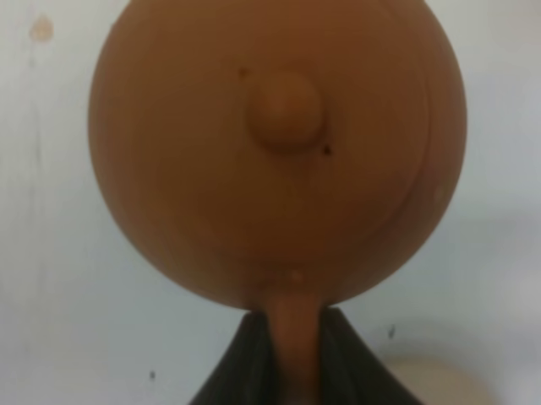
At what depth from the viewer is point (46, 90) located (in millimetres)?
262

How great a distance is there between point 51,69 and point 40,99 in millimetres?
16

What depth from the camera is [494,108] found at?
0.946 feet

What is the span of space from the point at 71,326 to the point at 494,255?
229 millimetres

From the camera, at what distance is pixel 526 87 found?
0.954 ft

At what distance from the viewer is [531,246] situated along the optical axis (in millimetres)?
288

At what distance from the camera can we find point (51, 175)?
26.1 cm

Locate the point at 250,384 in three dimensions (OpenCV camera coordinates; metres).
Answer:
(-0.003, 0.030, 0.085)

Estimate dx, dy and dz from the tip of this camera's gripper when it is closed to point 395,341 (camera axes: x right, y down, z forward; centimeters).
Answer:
(6.4, 4.3, 15.9)

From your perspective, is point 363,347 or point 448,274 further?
point 448,274

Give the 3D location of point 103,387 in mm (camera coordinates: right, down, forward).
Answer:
(-84, 92, 261)

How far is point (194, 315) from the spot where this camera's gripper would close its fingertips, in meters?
0.16

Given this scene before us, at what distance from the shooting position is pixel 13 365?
25.6cm

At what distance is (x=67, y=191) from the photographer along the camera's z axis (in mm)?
262

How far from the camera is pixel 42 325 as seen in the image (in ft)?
0.85

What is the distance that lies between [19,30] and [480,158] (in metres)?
0.25

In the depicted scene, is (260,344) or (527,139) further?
(527,139)

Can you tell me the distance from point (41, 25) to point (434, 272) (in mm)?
244

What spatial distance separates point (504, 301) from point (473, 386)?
0.05 meters

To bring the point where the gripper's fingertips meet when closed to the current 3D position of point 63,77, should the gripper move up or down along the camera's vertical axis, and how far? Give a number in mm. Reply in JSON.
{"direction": "up", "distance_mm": 96}

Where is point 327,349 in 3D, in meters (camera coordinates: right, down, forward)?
(0.011, 0.027, 0.096)

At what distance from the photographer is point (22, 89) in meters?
0.26

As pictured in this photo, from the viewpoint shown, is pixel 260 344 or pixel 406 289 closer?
pixel 260 344

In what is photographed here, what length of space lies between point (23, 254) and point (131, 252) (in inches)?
2.06

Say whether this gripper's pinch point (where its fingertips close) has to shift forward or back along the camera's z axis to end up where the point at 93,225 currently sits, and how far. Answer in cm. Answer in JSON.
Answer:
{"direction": "forward", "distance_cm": 14.3}
